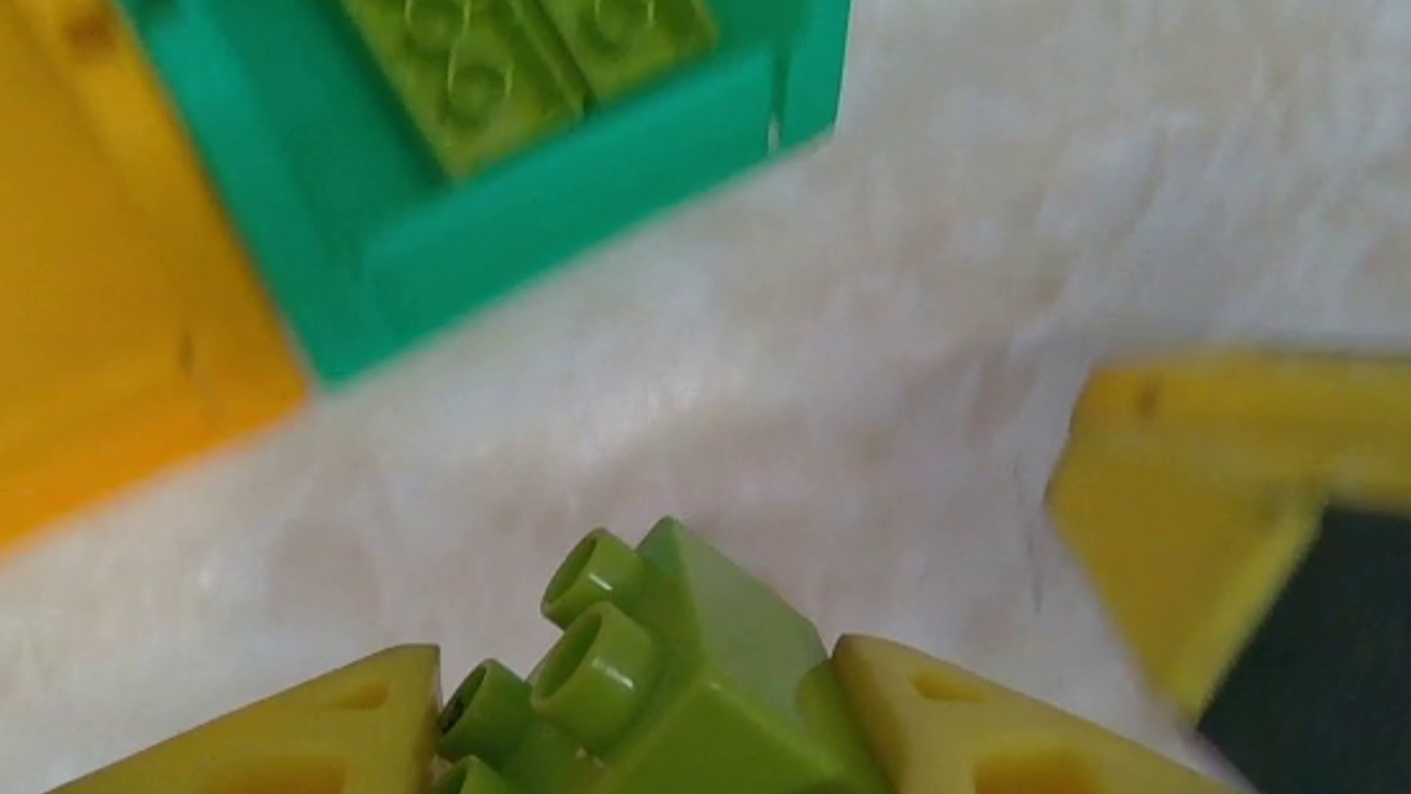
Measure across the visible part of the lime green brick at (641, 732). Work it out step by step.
Actual size ≈ 3.2 cm
Edges: (441, 732), (859, 732)
Apparent size = 859 - 441 = 418 px
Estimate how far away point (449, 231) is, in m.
0.178
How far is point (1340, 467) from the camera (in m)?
0.133
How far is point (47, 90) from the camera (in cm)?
20.0
